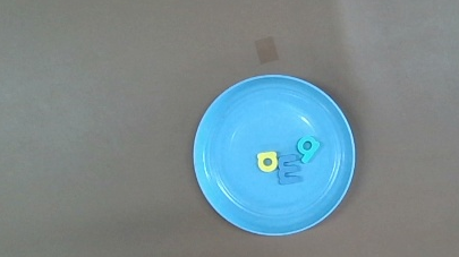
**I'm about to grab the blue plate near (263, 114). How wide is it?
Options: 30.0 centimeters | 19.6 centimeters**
19.6 centimeters

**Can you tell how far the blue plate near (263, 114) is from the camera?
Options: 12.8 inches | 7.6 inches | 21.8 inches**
21.8 inches

